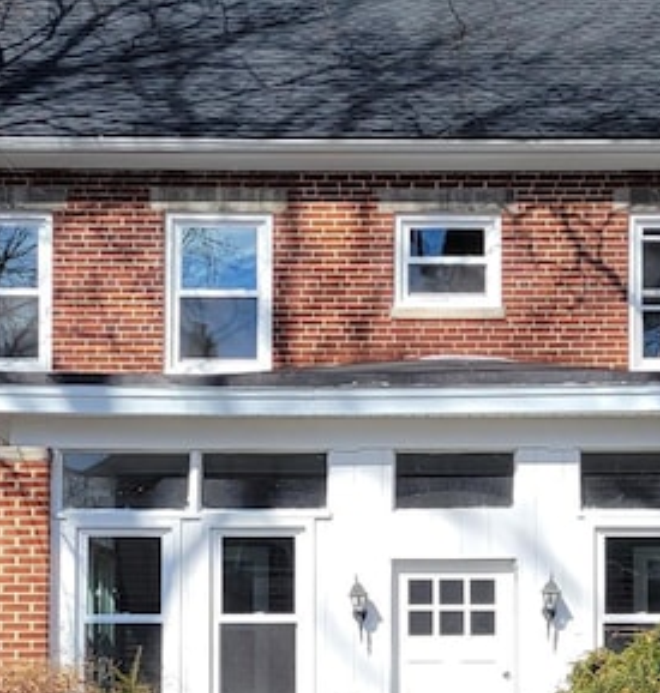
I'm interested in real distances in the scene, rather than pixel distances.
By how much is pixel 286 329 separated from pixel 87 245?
2.02 meters

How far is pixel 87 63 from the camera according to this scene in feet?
68.0

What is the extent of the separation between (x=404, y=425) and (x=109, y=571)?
2.45 meters

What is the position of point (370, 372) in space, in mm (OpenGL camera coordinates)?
(297, -192, -15208)

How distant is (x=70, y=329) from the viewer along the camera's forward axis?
767 inches

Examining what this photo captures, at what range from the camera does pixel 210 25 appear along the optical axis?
2167 cm

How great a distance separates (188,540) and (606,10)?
9096 mm

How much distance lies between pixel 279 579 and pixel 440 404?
5.98 ft

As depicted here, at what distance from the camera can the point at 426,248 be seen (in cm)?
1960

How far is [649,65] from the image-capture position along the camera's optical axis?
67.2 feet

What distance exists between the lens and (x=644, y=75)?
20.3 metres

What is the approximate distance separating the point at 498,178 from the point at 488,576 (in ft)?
17.7

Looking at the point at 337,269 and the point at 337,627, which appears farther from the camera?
the point at 337,269

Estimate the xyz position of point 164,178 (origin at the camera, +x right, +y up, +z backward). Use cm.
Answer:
(-155, 157, -1963)

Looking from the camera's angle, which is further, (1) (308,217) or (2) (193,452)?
(1) (308,217)

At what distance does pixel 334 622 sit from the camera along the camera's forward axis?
15.1 m

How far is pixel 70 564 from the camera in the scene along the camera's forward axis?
1533 centimetres

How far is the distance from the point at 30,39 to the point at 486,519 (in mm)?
8470

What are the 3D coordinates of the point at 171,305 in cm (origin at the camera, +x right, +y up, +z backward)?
(-147, 38, -1952)

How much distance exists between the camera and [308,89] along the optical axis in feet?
65.9

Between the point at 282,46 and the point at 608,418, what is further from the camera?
the point at 282,46
